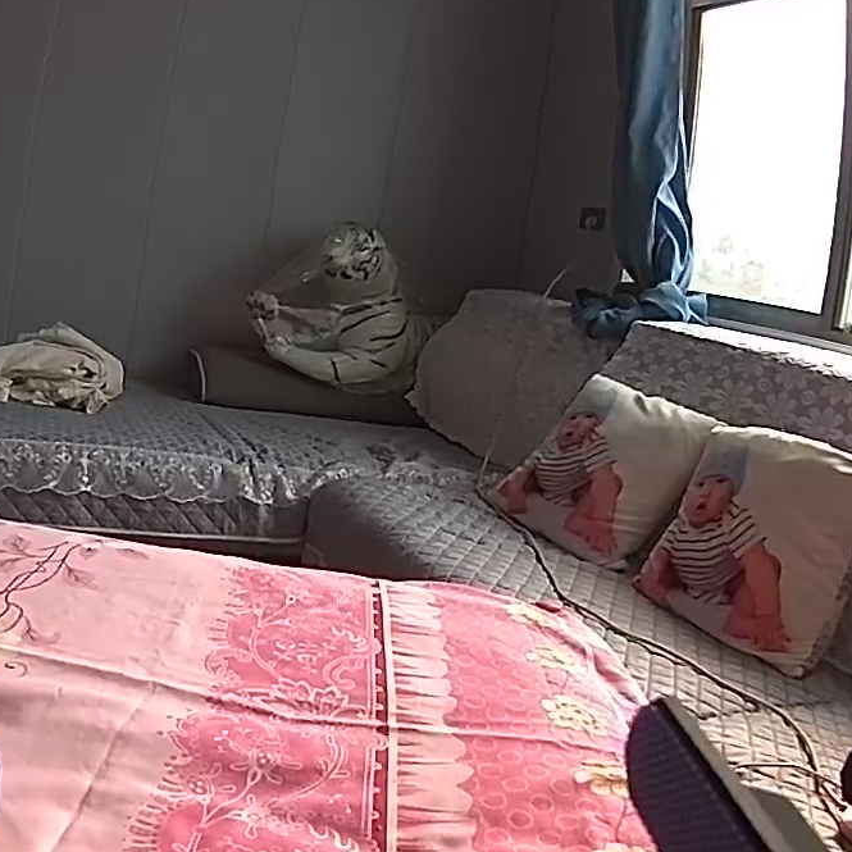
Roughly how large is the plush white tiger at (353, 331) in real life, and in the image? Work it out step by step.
Actual size ~ 53.7 cm
Opposite edges: (296, 256), (397, 390)
Size in the image = sqrt((397 - 296)**2 + (390 - 256)**2) = 168 px
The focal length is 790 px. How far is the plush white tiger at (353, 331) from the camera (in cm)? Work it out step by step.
Depth = focal length * actual size / size in the image = 790 * 53.7 / 168 = 252.5 cm
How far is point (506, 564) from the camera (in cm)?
127.7
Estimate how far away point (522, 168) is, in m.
2.692
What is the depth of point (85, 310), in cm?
235.5
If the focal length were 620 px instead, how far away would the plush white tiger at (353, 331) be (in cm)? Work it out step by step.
Depth = focal length * actual size / size in the image = 620 * 53.7 / 168 = 198.2 cm
